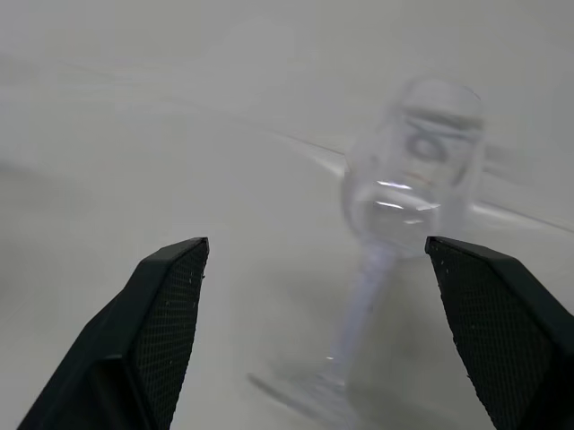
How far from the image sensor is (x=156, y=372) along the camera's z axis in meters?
0.07

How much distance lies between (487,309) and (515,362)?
0.01m

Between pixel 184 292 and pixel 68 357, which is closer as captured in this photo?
pixel 68 357

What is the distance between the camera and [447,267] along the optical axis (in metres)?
0.09

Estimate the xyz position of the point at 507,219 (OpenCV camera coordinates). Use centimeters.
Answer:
(13.0, 0.3, 20.5)

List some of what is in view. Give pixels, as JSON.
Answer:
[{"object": "wine glass", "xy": [407, 193]}]

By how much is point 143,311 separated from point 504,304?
0.07 metres

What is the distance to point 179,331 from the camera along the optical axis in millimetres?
77

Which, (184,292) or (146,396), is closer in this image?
(146,396)

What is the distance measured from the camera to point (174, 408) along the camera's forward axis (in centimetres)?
7.3

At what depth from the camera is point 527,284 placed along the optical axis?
6.9cm

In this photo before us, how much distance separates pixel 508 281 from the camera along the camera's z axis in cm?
7.0

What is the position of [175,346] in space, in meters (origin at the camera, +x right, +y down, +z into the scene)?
(-0.023, 0.028, 0.074)

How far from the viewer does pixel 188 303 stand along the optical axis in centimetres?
8.5

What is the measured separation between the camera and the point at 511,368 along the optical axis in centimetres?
6.6

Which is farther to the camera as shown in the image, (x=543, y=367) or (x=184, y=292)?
(x=184, y=292)

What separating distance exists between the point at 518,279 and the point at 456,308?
0.063 feet
